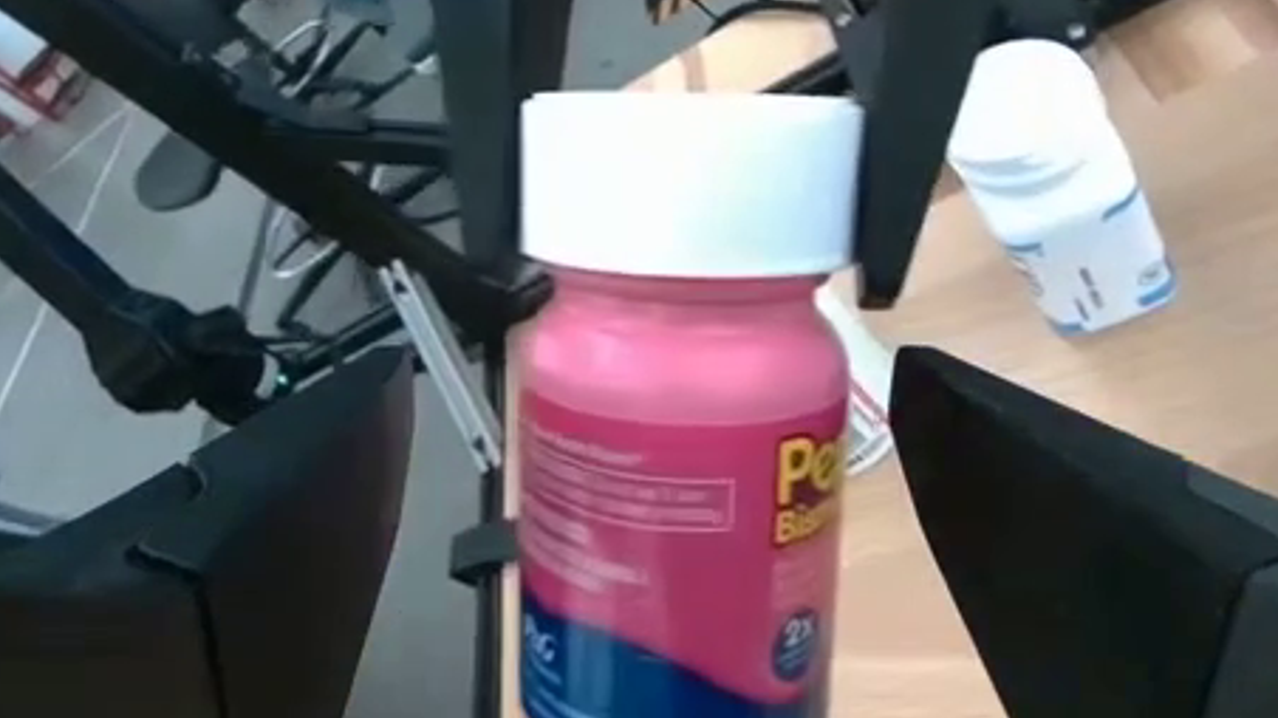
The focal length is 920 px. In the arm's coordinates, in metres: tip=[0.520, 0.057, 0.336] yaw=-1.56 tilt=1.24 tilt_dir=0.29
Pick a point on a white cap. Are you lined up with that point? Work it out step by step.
White cap: pixel (679, 185)
Spot straight below the gripper: (663, 381)
Error right in the image ≈ 0.019 m
Error up in the image ≈ 0.001 m
Image right, in the arm's axes = (cos(yaw), sin(yaw)) = (cos(-1.56), sin(-1.56)) = (0.011, -1.000)
Image up, in the arm's axes = (-sin(yaw), cos(yaw)) = (1.000, 0.011)
Move = error right × image right + error up × image up = 0.019 × (0.011, -1.000) + 0.001 × (1.000, 0.011) = (0.001, -0.019) m
Target = tip + move = (0.520, 0.057) + (0.001, -0.019) = (0.521, 0.038) m
Length of the move = √(0.001² + (-0.019)²) = 0.019 m
Lined up (within 0.02 m)? 0.019 < 0.02, so yes
